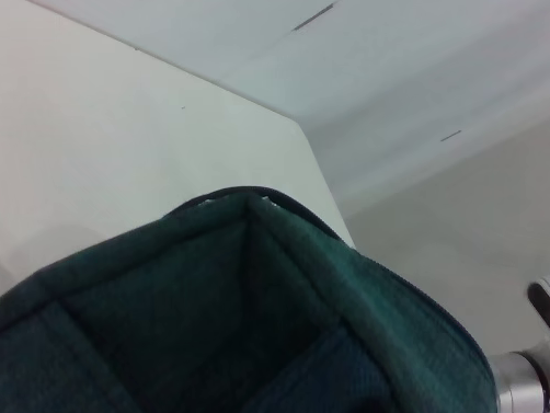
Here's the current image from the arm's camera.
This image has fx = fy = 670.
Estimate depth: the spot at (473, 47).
87 cm
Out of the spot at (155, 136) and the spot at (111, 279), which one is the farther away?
the spot at (155, 136)
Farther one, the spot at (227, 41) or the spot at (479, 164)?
the spot at (479, 164)
